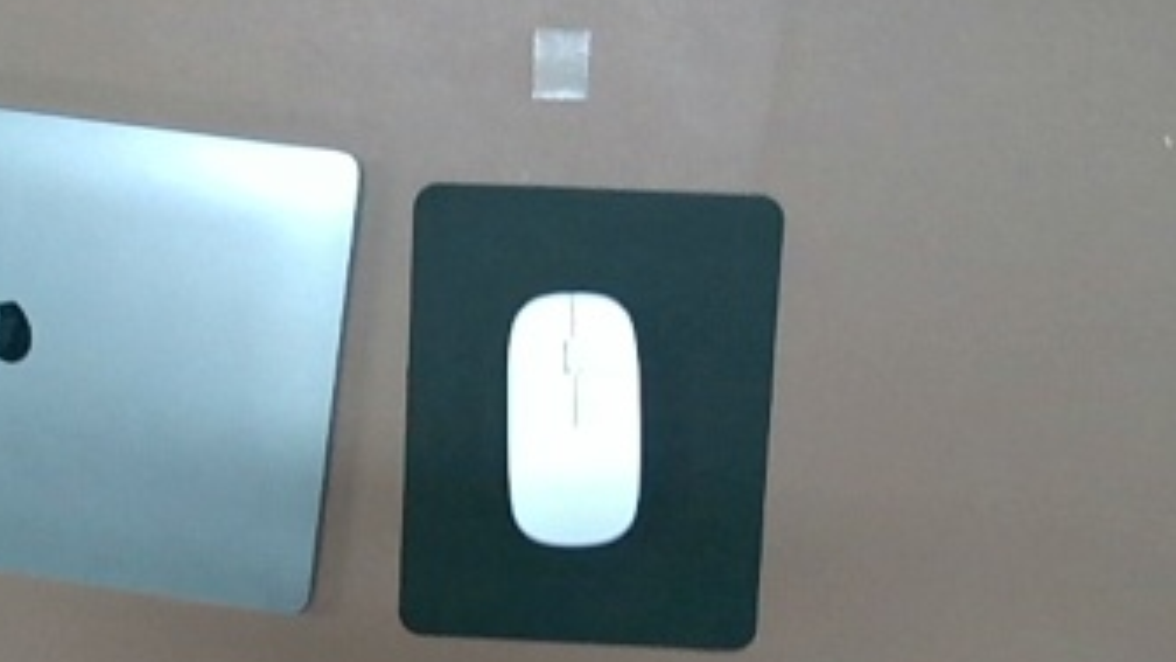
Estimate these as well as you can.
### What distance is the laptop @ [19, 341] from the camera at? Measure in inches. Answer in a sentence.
The laptop @ [19, 341] sits 24.3 inches from the camera.

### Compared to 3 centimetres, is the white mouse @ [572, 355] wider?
Yes

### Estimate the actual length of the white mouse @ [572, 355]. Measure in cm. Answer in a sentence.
The longest visible dimension of the white mouse @ [572, 355] is 11.6 centimetres.

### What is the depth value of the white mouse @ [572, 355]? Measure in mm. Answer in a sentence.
From the lens, the white mouse @ [572, 355] is about 609 millimetres away.

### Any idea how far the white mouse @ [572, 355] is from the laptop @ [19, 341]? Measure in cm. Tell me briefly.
Straight-line distance, the white mouse @ [572, 355] to the laptop @ [19, 341]: 25.0 centimetres.

